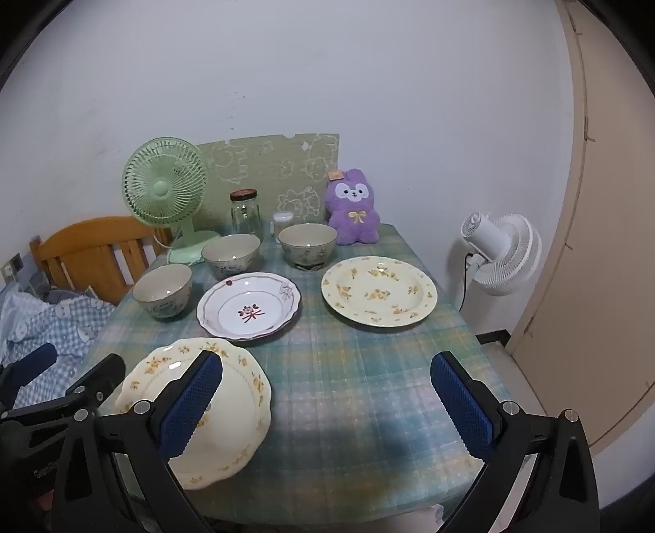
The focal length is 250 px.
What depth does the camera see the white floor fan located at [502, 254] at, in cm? 64.7 cm.
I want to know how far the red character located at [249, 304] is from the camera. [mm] 435 mm.
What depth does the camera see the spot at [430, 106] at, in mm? 581 mm.
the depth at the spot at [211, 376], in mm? 92 mm.
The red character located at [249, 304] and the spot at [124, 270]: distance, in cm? 74.0 cm.
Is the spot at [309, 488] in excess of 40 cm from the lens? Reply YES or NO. NO.
